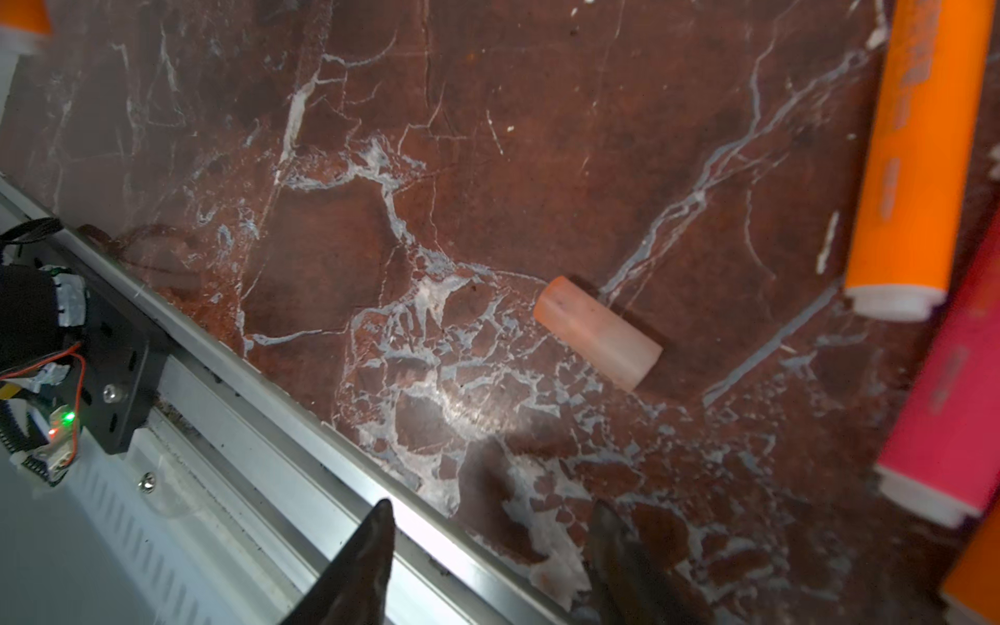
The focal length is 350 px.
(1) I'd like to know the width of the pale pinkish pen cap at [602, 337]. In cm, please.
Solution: Looks like 1.5 cm.
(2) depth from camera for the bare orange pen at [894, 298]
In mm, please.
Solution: Depth: 77 mm.
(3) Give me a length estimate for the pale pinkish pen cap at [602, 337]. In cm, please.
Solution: Probably 3.6 cm.
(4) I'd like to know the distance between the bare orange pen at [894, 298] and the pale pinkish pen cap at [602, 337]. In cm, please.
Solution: roughly 6.2 cm
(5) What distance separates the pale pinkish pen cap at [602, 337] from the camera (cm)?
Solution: Roughly 10.0 cm.
